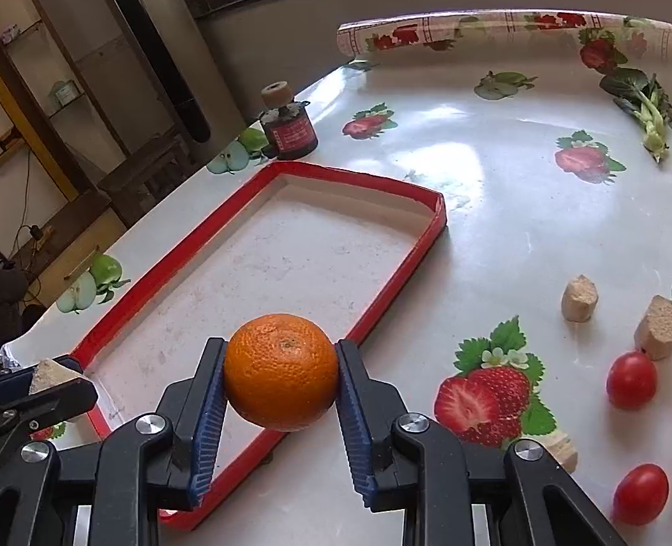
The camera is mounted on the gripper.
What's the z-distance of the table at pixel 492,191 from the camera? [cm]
approx. 32.5 cm
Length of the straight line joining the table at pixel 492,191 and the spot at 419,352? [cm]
approx. 16.8 cm
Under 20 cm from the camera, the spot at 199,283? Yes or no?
no
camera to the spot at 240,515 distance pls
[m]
approx. 0.199 m
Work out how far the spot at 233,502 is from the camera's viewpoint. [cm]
approx. 20.6 cm
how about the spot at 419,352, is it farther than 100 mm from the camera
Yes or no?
yes
